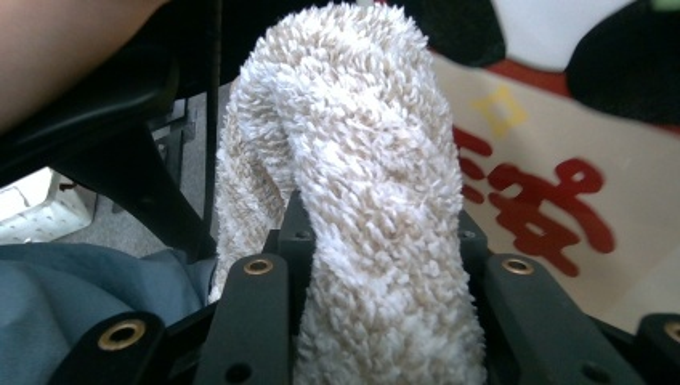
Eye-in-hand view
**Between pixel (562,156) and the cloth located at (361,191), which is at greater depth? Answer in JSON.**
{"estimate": "pixel (562,156)"}

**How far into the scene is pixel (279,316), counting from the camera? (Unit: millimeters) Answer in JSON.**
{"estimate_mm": 59}

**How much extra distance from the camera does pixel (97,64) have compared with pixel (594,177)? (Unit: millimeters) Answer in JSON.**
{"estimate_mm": 163}

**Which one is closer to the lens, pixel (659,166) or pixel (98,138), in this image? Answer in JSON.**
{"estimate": "pixel (659,166)"}

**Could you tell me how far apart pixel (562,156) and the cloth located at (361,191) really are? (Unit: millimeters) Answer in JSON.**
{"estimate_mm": 82}

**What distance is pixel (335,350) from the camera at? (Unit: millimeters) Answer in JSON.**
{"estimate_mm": 67}

